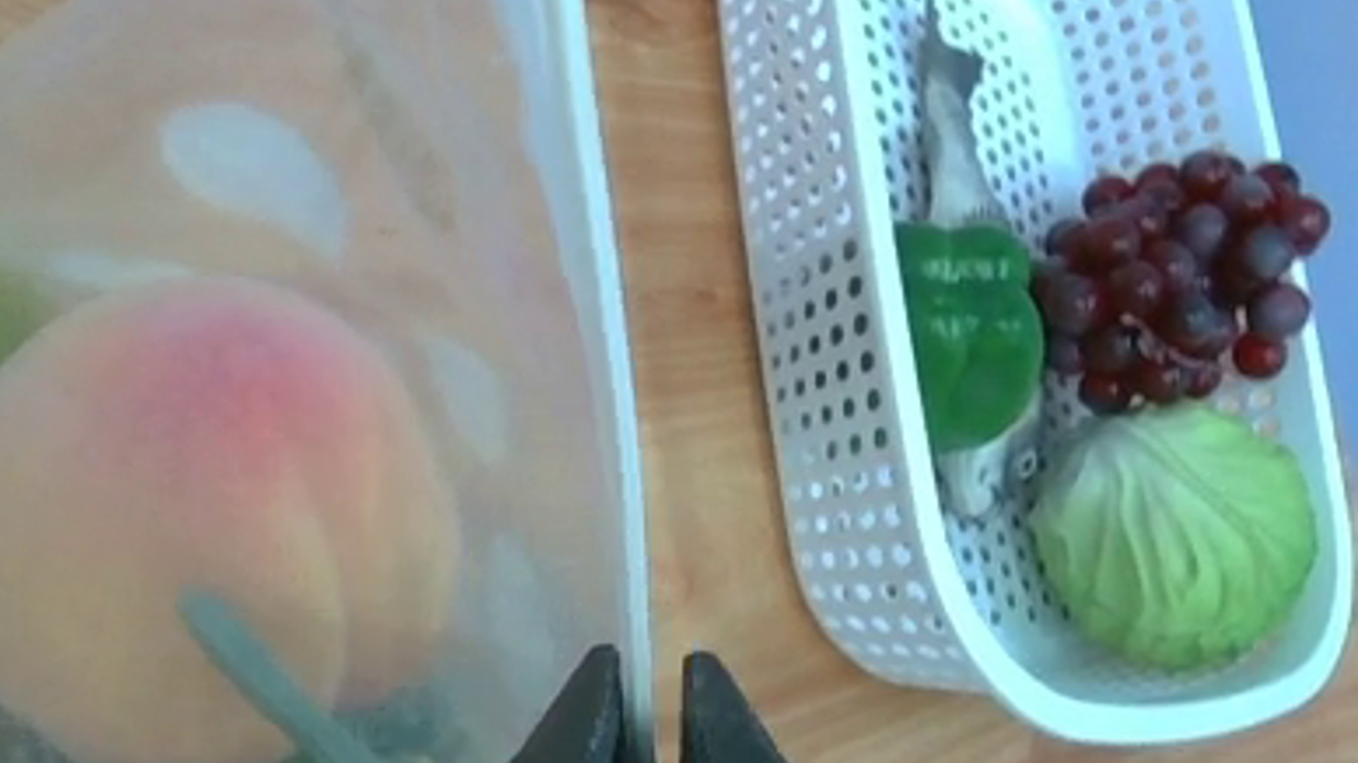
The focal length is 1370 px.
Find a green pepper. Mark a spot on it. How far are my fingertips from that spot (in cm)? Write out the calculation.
Where the fingertips would meet: pixel (650, 699), depth ≈ 14.9 cm
Green pepper: pixel (974, 323), depth ≈ 39.5 cm
Forward = object depth − fingertip depth = 39.5 − 14.9 = 24.6 cm
Right of the fingertips ≈ 9.2 cm
Down from the fingertips ≈ -7.4 cm
Total distance = √(forward² + right² + down²) = √(24.6² + 9.2² + (-7.4)²) = 27.3 cm
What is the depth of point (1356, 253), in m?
0.741
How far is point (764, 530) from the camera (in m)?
0.458
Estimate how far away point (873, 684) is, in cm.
47.4
